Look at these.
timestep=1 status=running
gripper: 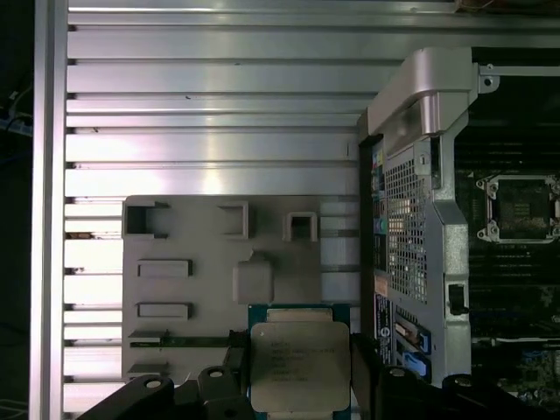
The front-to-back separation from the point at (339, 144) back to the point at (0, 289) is 77 centimetres.
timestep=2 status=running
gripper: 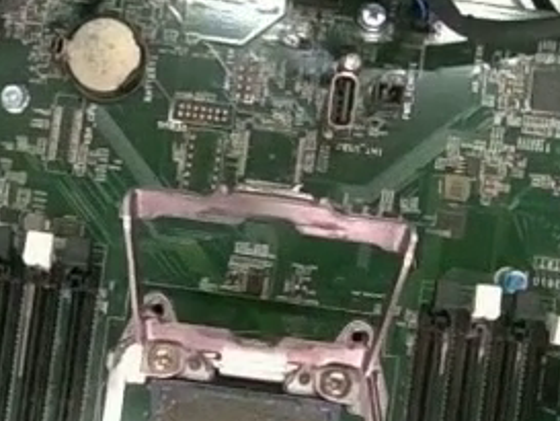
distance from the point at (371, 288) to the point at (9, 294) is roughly 10 centimetres
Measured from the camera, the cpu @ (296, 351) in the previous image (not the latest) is 14 centimetres away.
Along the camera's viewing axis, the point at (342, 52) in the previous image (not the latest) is 40 centimetres out.
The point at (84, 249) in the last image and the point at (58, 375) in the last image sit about 4 centimetres from each other.
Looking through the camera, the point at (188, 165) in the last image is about 22 centimetres away.
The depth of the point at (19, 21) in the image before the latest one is 121 centimetres.
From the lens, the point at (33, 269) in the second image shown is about 21 centimetres away.
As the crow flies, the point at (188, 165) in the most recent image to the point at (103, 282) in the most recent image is 4 centimetres.
